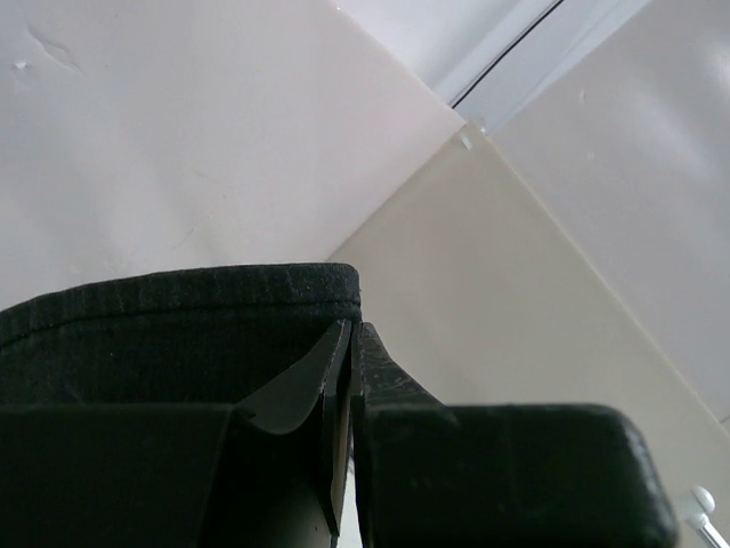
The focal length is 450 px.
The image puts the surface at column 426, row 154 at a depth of 74.5 cm.
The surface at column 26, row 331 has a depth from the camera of 14.0 cm.
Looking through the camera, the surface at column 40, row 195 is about 30.7 cm away.
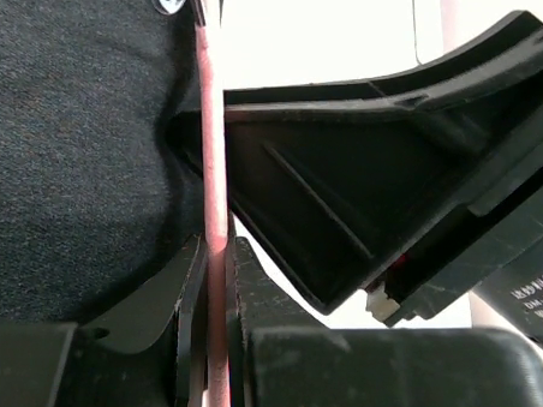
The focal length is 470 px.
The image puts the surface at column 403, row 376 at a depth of 3.3 cm.
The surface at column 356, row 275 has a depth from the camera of 14.3 cm.
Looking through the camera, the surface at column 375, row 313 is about 15.1 cm away.
